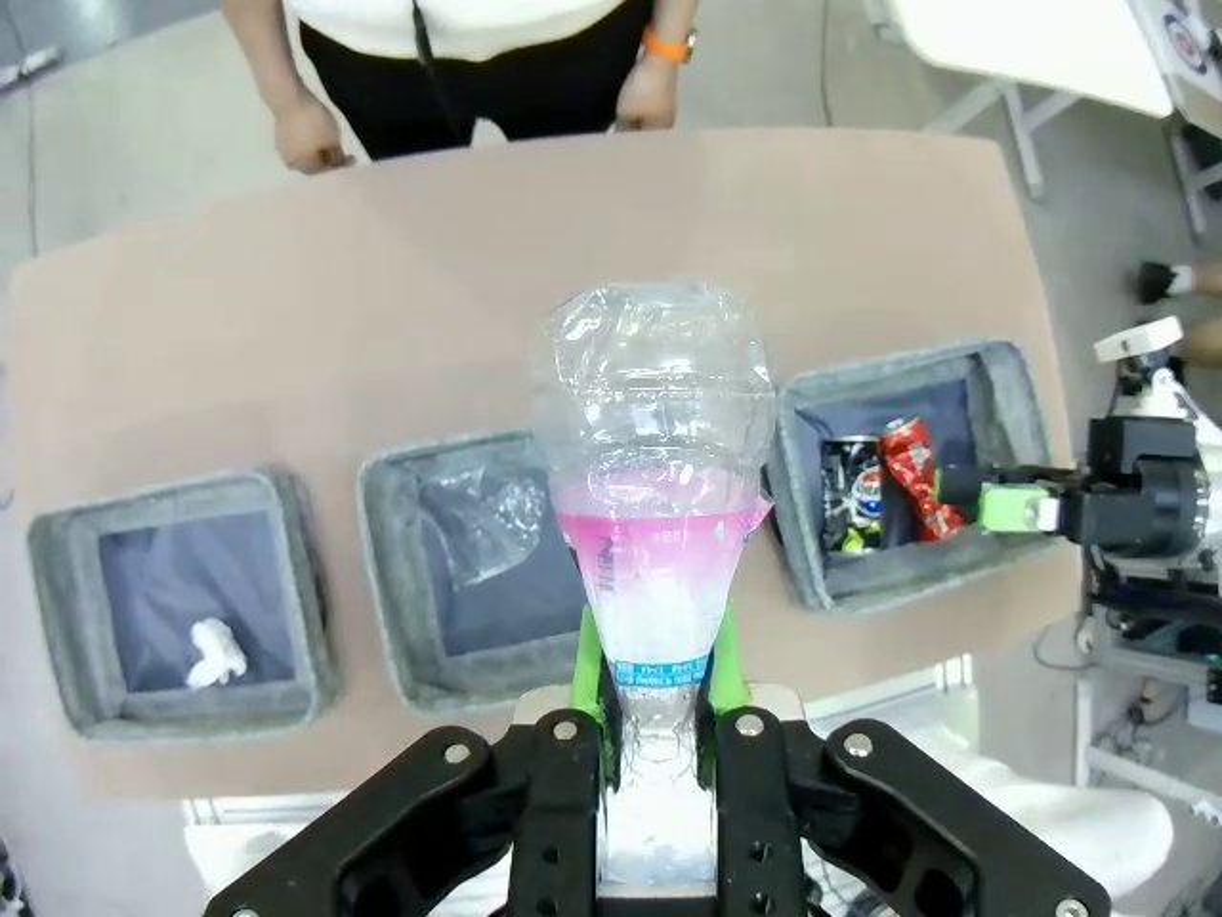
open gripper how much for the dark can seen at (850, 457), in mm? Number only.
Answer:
56
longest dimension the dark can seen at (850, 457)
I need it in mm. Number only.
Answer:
111
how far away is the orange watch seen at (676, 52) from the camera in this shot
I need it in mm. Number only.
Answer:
618
